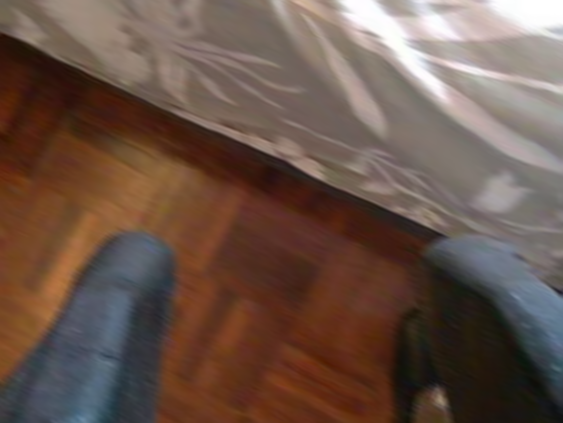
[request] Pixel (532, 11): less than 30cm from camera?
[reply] Yes.
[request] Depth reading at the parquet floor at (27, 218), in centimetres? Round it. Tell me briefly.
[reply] The distance from the camera to the parquet floor at (27, 218) is 69cm.
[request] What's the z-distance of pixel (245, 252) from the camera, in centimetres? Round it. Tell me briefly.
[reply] From the lens, pixel (245, 252) is about 66cm away.
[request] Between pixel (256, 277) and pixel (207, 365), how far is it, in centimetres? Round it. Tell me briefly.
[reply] Measured in 3D, the distance from pixel (207, 365) to pixel (256, 277) is 12cm.
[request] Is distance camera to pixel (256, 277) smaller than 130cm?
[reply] Yes.
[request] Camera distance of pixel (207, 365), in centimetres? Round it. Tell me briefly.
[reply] The camera is separated from pixel (207, 365) by 66cm.
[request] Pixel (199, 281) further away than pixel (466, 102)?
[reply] Yes.
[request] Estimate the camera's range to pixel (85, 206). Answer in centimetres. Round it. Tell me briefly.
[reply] In this image, the depth of pixel (85, 206) is roughly 68cm.
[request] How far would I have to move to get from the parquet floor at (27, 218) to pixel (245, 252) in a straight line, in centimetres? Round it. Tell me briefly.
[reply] The segment joining the parquet floor at (27, 218) and pixel (245, 252) has a length of 29cm.
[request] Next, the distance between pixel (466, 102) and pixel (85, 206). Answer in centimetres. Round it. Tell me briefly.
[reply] Going straight from pixel (466, 102) to pixel (85, 206) covers 54cm.
